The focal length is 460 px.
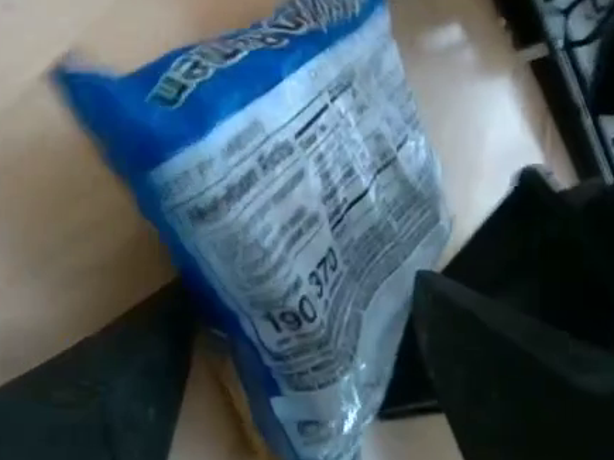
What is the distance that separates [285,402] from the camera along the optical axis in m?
0.098

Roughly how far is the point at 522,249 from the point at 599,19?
35.0 centimetres

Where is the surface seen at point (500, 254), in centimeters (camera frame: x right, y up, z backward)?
(5.3, -0.7, -13.3)

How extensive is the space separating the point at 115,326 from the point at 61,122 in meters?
0.048

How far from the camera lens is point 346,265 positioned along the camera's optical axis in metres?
0.108

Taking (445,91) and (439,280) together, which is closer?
(439,280)

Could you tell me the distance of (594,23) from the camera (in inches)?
15.19

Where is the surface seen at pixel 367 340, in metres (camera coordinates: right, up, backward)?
(0.014, -0.027, -0.113)

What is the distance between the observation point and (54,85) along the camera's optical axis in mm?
92

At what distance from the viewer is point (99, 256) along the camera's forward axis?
9.6cm

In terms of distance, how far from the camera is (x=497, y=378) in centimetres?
7.3

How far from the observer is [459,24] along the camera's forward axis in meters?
0.293

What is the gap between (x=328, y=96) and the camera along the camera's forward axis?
10.9cm

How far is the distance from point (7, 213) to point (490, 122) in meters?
0.294

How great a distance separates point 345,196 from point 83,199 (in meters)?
0.060

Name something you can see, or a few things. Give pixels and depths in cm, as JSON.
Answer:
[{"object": "stamped number", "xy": [308, 308], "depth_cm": 9.6}]

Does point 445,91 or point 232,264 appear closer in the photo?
point 232,264
